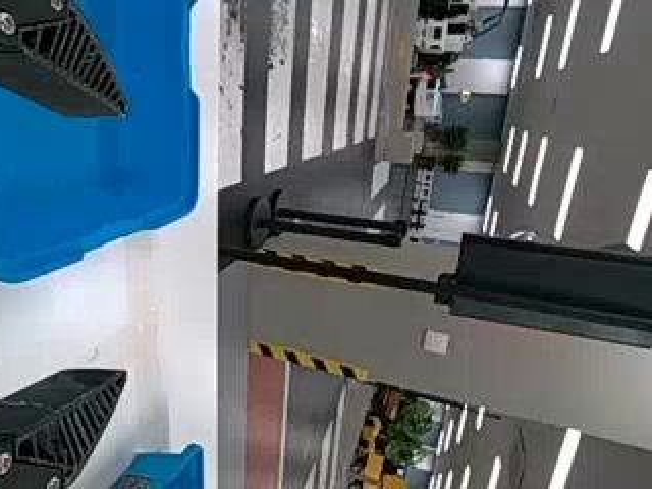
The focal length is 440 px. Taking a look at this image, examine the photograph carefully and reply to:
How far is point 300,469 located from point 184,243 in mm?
5073

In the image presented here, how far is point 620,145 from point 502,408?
3.401m

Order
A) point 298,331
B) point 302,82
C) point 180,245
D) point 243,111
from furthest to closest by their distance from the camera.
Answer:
point 302,82 > point 298,331 > point 243,111 > point 180,245

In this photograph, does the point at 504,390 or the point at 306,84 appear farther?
the point at 306,84

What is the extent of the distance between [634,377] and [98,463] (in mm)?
2634

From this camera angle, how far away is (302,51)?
3.020 m

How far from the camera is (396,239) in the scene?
2.512m

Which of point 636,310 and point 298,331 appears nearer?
point 636,310

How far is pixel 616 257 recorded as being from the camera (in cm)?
165.2

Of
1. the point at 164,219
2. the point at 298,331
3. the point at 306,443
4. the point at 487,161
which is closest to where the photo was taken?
the point at 164,219

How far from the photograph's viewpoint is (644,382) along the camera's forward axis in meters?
2.338

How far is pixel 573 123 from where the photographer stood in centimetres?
629.5

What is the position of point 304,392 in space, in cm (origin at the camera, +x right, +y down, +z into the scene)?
(-23.3, 153.7, 458.3)

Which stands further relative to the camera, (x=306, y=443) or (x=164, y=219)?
(x=306, y=443)

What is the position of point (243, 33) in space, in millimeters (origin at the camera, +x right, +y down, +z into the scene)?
(-420, -1068, 2188)

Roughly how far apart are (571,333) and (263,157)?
1844mm

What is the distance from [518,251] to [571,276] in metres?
0.192

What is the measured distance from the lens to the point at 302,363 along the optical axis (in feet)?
9.355

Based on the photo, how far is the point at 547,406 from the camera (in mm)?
2499

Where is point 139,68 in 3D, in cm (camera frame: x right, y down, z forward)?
(-17.9, -17.0, 40.7)

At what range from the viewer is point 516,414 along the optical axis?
8.383 ft

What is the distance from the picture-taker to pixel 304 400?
463.7 cm

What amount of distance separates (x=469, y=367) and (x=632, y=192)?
108.87 inches
